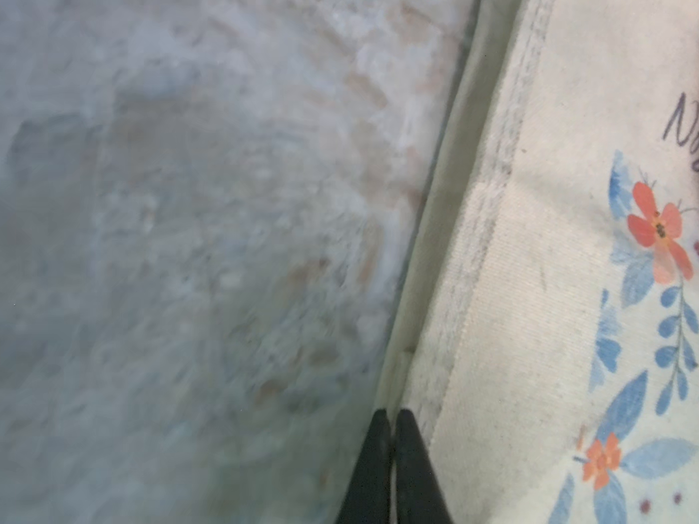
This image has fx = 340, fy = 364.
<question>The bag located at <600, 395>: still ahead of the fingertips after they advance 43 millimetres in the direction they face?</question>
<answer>no</answer>
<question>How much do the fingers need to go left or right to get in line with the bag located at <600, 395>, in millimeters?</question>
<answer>75 millimetres to the right</answer>
